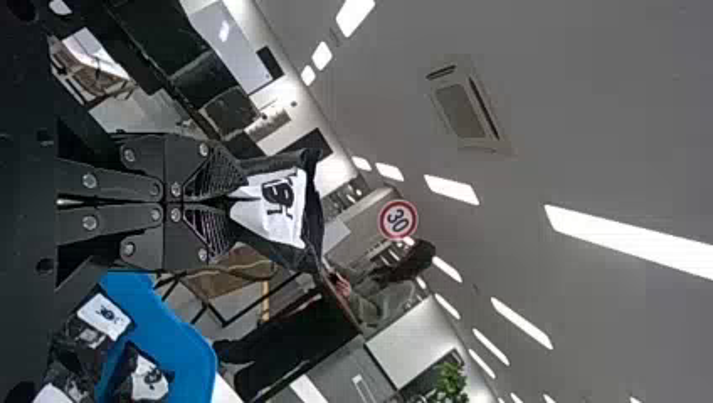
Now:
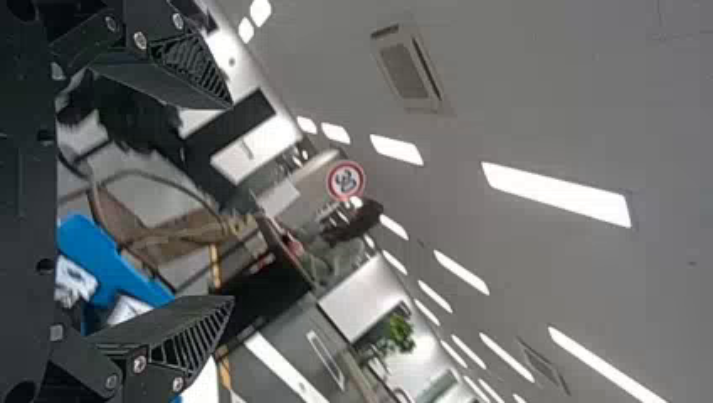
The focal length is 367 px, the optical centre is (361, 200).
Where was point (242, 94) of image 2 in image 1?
[301, 134]
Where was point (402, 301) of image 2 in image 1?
[455, 349]
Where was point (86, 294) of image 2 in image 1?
[115, 333]
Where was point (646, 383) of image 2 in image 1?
out of view
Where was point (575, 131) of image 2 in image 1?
[656, 173]
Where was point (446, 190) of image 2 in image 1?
[504, 233]
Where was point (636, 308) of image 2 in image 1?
out of view
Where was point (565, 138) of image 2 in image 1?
[643, 180]
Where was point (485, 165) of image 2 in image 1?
[548, 208]
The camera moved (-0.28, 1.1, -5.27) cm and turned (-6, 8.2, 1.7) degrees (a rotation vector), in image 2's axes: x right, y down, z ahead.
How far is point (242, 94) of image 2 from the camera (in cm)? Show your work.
Same point in image 1: (301, 134)
Lens distortion: small
With the camera's turn undone = (301, 134) rotated by (6, -8.2, -1.7) degrees = (240, 93)
Shift in x = 240 − 242 = -2 px, too small to triangulate
Depth ≈ 801.3 cm
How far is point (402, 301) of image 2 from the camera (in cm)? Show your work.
Same point in image 1: (455, 349)
Lens distortion: small
With the camera's turn undone = (455, 349) rotated by (6, -8.2, -1.7) degrees = (402, 301)
Shift in x = 402 − 402 = 0 px, too small to triangulate
Depth ≈ 918.6 cm
